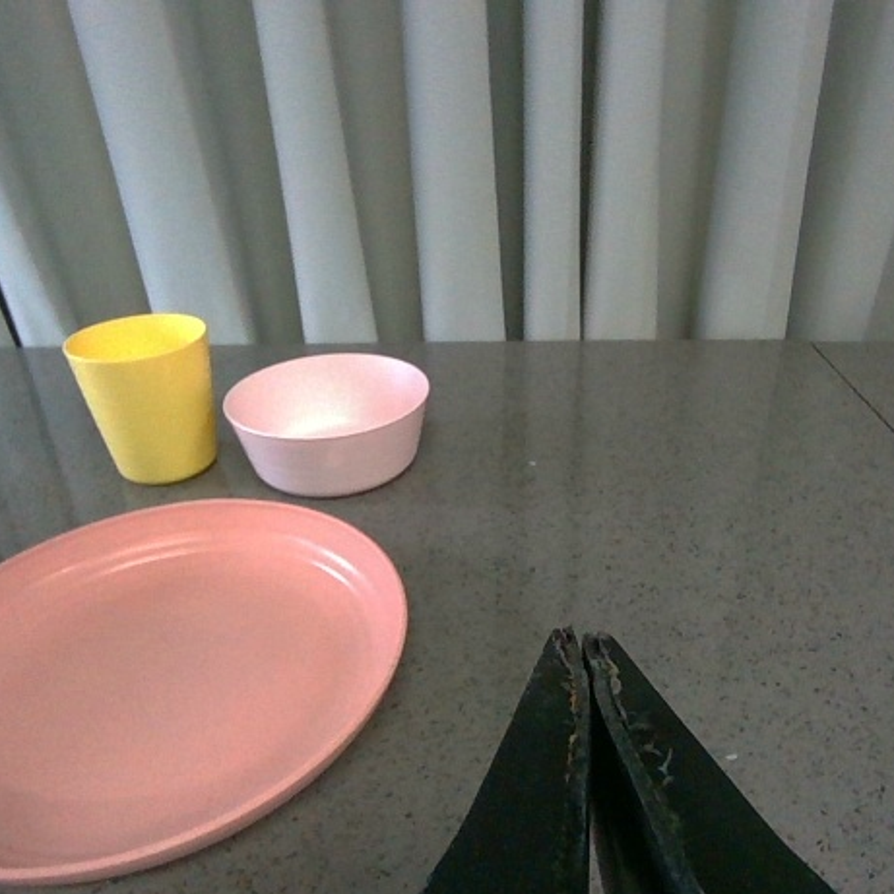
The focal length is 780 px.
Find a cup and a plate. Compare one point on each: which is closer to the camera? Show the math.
Cup: at (142, 367), depth ≈ 40.8 cm
Plate: at (115, 699), depth ≈ 30.4 cm
Comparison: 30.4 < 40.8
Closer: plate
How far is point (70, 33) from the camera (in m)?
0.549
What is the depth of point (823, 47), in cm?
53.7
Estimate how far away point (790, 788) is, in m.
0.268
